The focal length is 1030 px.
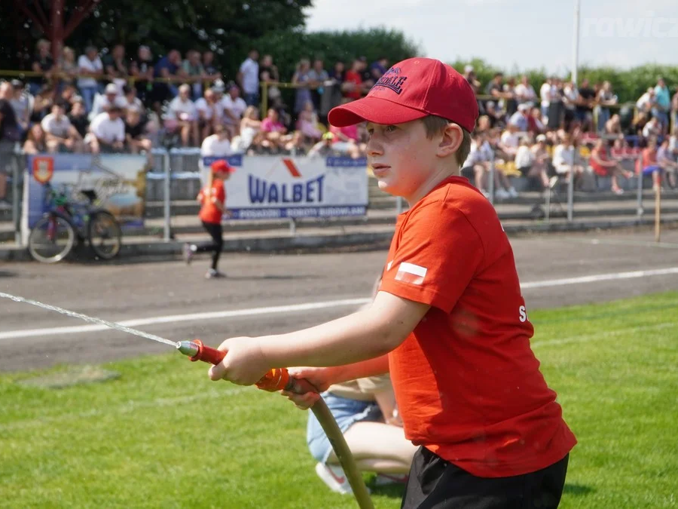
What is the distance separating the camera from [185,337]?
10.1m

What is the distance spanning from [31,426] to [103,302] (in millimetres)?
5874

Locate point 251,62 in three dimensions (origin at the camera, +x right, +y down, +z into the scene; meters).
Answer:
(-2.10, -4.58, 24.67)

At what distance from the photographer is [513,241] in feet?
68.6

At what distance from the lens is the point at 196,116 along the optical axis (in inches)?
849

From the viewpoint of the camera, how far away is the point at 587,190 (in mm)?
24696

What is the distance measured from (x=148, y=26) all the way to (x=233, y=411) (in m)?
18.7

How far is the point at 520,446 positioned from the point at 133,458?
3.66 metres

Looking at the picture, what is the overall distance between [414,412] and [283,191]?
16743 mm

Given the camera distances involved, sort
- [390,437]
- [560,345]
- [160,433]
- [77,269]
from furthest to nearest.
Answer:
1. [77,269]
2. [560,345]
3. [160,433]
4. [390,437]

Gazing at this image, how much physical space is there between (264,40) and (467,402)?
28.0 meters

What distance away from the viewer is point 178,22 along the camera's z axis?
2530 centimetres

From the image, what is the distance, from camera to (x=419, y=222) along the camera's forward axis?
2667 millimetres

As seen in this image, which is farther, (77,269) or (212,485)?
(77,269)

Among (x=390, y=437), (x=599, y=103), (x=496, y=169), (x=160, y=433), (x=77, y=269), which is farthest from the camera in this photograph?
(x=599, y=103)

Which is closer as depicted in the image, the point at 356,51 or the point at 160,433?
the point at 160,433

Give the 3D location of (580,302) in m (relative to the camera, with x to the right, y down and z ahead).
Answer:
(2.96, 0.58, 12.65)

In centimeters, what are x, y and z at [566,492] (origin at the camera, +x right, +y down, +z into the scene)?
(117, 122, 529)

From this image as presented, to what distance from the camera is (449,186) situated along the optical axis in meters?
2.74

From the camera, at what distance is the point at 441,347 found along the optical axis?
2.72 meters

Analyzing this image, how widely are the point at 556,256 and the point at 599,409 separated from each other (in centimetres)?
1160

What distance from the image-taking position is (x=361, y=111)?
2.81 meters

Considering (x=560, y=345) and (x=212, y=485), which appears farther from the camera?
(x=560, y=345)
